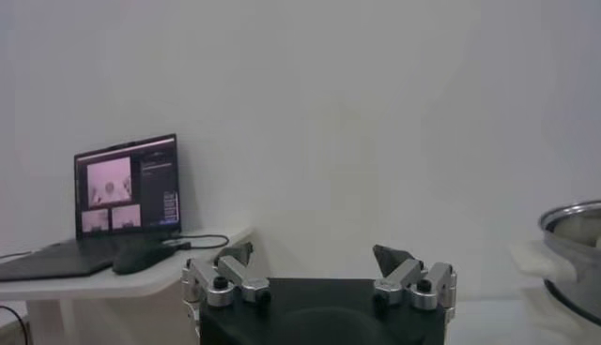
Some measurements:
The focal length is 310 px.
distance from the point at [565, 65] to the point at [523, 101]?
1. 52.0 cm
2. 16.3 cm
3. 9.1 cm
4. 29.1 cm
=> 3
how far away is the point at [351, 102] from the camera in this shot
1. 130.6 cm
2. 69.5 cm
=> 2
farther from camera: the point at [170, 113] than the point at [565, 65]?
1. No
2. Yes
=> 2
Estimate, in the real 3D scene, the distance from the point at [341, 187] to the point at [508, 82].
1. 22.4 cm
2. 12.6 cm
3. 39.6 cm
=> 3
